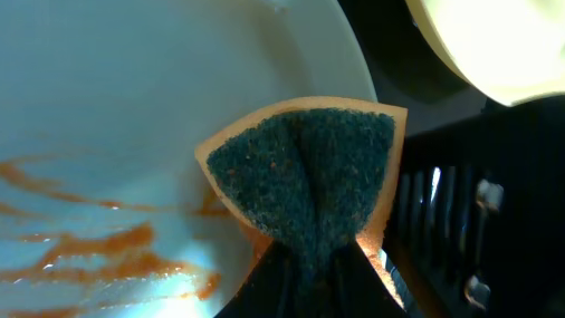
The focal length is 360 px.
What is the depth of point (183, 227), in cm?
10.6
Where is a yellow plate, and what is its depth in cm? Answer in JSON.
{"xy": [495, 26], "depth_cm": 18.9}
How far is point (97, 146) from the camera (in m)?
0.09
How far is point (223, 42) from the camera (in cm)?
10.8
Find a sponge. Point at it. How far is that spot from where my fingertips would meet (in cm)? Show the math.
Where the fingertips would meet: at (309, 246), depth ≈ 9.5 cm
Sponge: at (299, 163), depth ≈ 9.0 cm
Ahead = object depth − fingertip depth = 9.0 − 9.5 = -0.5 cm
Right of the fingertips ≈ -0.2 cm
Down from the fingertips ≈ -2.2 cm
Straight-line distance = √(ahead² + right² + down²) = √((-0.5)² + (-0.2)² + (-2.2)²) = 2.3 cm
